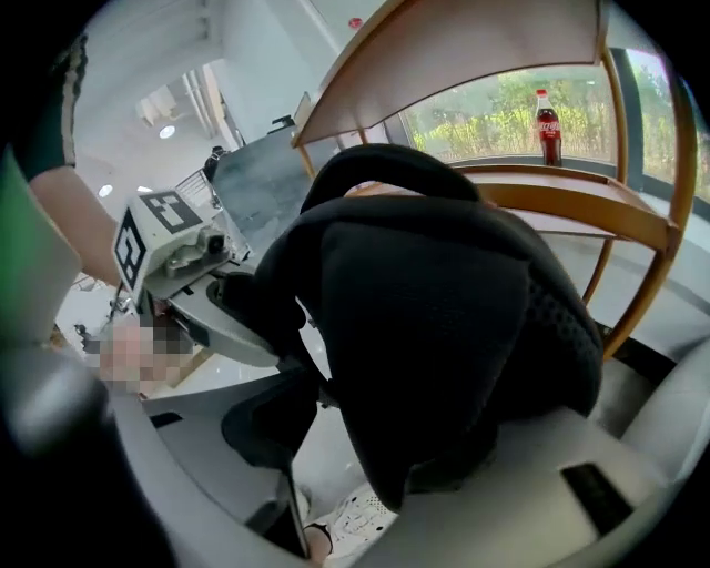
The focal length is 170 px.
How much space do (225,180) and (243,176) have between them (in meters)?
0.066

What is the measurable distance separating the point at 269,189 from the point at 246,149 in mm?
178

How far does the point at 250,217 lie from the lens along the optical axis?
548 mm

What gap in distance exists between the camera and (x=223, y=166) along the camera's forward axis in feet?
1.390

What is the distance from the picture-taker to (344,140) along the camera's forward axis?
0.616 m

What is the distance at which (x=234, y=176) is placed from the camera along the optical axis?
18.10 inches

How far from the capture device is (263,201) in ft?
1.797

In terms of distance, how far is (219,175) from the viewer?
0.428 m

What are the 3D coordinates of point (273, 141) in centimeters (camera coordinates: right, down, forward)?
(-32.7, -54.4, 47.9)

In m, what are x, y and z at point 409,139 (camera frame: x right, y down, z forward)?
(0.283, -0.819, 0.748)

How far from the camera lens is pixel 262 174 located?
1.672 feet

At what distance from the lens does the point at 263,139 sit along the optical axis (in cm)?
45.8
